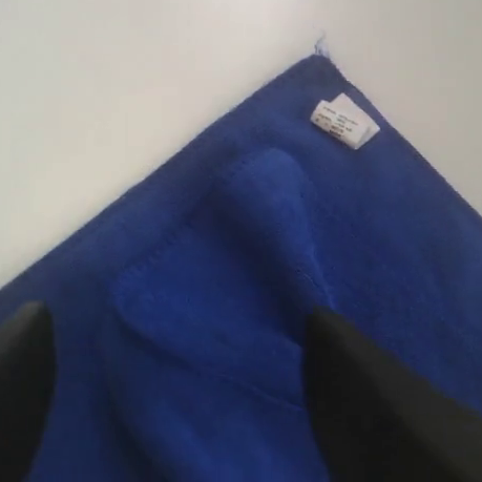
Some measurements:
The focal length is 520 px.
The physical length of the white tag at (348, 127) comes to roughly 1.0 inches.
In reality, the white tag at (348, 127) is 0.5 inches wide.
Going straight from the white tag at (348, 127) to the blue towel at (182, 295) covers 4.4 inches.
